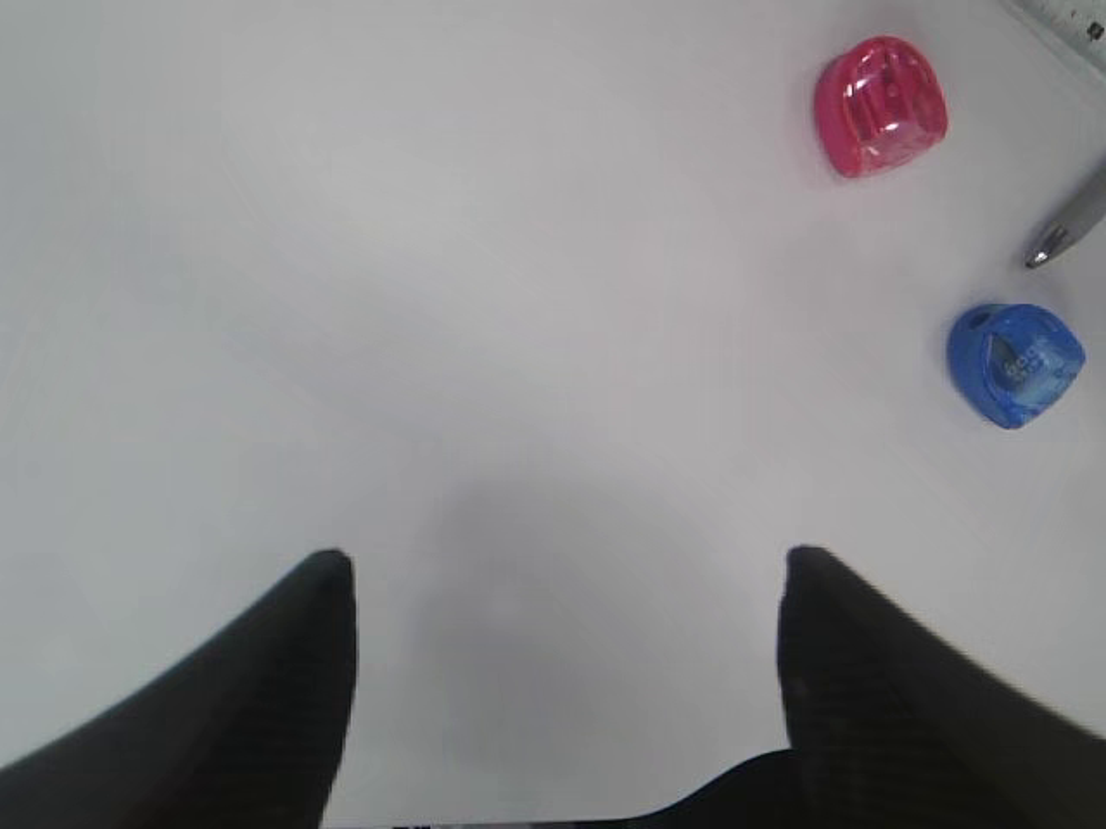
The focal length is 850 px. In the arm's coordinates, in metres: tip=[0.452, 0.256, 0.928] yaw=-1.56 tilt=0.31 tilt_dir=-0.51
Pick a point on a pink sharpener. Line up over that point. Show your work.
Pink sharpener: pixel (882, 113)
Going straight down, the gripper lands at: (483, 433)
Gap right in the picture ≈ 0.127 m
Gap up in the picture ≈ 0.105 m
Picture right, in the arm's axes = (cos(yaw), sin(yaw)) = (cos(-1.56), sin(-1.56)) = (0.011, -1.000)
Picture up, in the arm's axes = (-sin(yaw), cos(yaw)) = (1.000, 0.011)
Move = gap right × picture right + gap up × picture up = 0.127 × (0.011, -1.000) + 0.105 × (1.000, 0.011) = (0.106, -0.126) m
Target = tip + move = (0.452, 0.256) + (0.106, -0.126) = (0.558, 0.130) m
Distance to move = √(0.106² + (-0.126)²) = 0.165 m
Lined up to begin with (within 0.02 m)? 0.165 ≥ 0.02, so no
